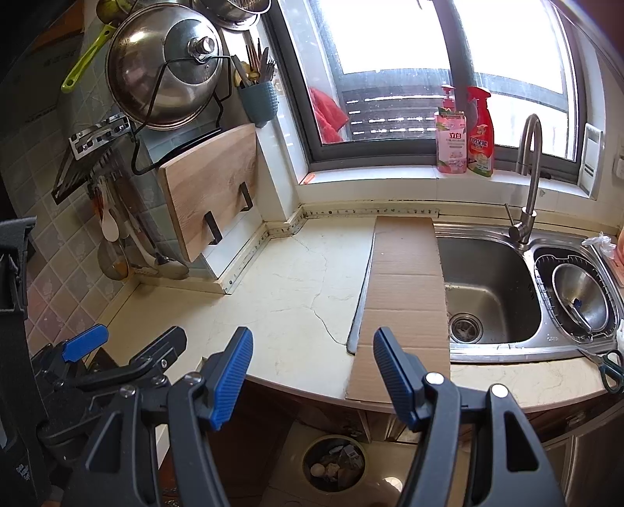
How far does the camera sit from the round waste bin located at (334, 462)? 0.701 meters.
How far does the camera sit from the flat cardboard strip located at (406, 289)? 0.459 meters.
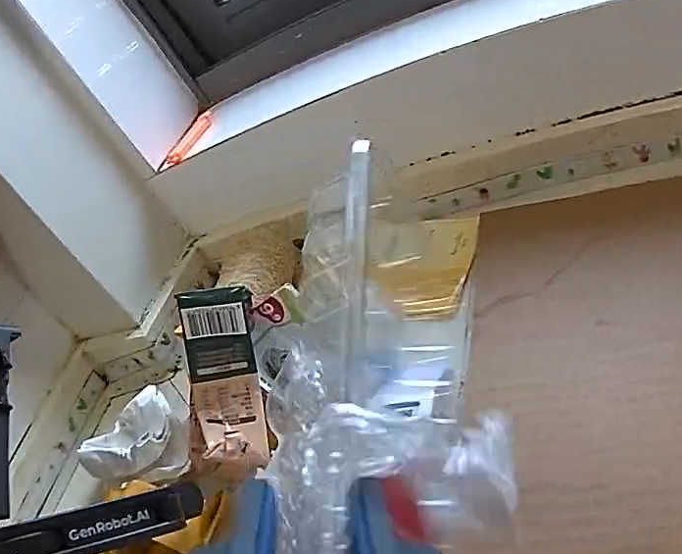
How far does the camera sit from pixel (475, 261)? 0.379 meters.
How far does the camera sit from pixel (535, 500)? 0.231 meters.
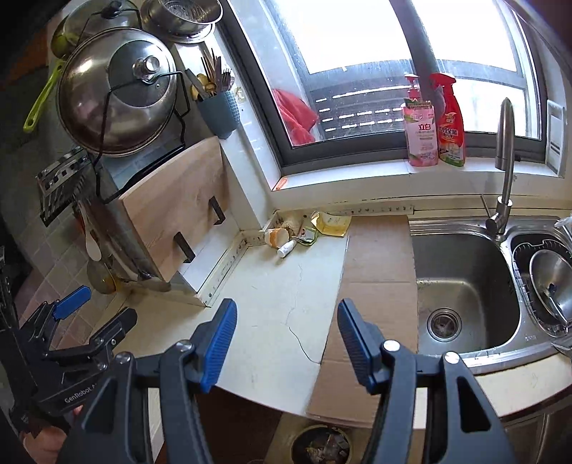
How far does the camera sit from pixel (215, 225)? 0.621 meters.
How far does the camera sit from pixel (127, 105)? 0.249 meters.
